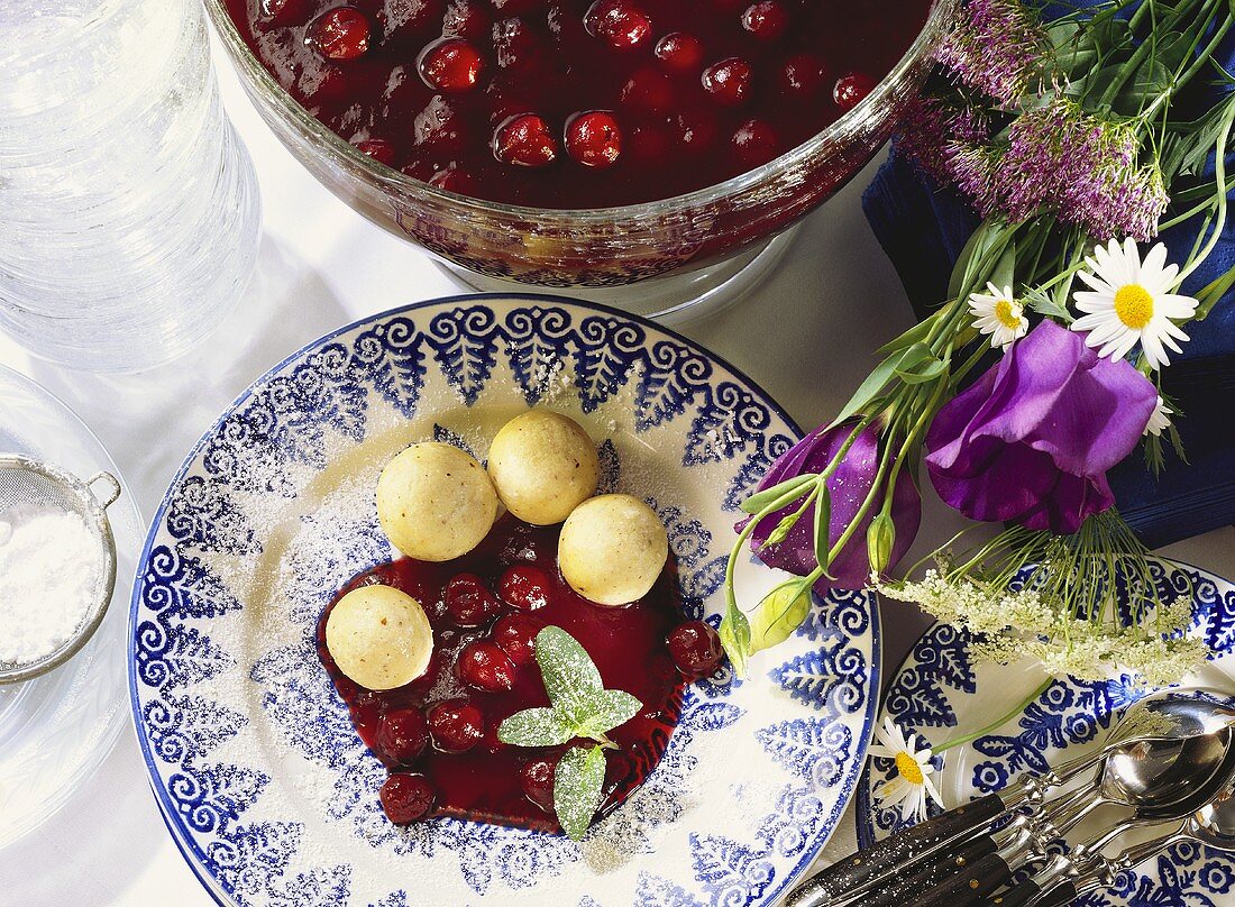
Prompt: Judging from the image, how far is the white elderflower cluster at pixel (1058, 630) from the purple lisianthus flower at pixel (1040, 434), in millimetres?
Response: 73 millimetres

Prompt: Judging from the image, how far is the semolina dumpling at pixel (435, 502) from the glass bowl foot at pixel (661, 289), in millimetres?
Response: 112 millimetres

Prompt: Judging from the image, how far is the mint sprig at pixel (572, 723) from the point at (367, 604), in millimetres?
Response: 75 millimetres

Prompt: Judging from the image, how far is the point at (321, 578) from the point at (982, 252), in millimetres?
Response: 239 millimetres

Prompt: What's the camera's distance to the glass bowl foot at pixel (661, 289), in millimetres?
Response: 624 millimetres

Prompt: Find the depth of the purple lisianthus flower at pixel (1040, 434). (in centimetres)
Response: 48.2 centimetres

